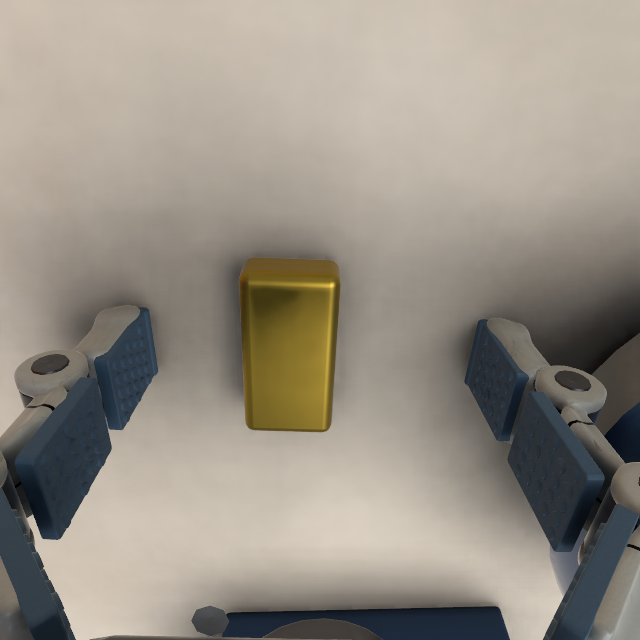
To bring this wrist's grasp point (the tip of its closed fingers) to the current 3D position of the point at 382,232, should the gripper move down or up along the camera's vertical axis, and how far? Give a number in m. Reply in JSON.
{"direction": "up", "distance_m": 0.033}

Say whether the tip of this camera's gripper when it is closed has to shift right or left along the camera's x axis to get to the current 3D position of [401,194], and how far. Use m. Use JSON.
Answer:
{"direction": "right", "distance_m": 0.023}

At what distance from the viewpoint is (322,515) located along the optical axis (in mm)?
181

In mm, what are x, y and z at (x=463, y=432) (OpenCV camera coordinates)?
(48, 38, 161)

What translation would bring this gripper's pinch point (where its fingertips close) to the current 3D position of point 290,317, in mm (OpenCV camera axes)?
(-6, -10, -16)

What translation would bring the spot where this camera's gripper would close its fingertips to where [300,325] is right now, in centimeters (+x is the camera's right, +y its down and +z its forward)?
(-0.3, -0.8, -1.5)

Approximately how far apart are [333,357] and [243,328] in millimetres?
26

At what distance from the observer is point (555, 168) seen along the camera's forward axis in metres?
0.12

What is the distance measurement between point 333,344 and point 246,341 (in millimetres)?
23

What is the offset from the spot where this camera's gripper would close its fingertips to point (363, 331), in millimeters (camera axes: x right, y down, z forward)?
(15, -6, 2)

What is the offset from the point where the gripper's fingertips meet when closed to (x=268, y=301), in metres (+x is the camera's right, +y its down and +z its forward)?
(-0.011, -0.014, -0.019)

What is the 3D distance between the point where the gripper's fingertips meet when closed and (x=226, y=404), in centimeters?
3.7

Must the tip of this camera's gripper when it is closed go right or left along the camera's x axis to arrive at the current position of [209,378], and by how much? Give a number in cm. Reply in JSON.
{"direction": "left", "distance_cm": 3.3}

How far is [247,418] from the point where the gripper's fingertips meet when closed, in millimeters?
27

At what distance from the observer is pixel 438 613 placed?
20.6 centimetres

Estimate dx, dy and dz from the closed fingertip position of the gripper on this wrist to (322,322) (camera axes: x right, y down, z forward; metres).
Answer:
(0.002, -0.009, -0.016)

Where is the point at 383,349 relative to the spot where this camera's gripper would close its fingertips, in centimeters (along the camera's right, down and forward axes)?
(2.1, -0.1, 0.5)

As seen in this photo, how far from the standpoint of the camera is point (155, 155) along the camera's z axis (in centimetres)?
11.7

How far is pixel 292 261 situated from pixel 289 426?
0.05 meters

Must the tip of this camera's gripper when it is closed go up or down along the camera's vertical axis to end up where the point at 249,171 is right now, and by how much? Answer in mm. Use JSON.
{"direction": "up", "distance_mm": 47}
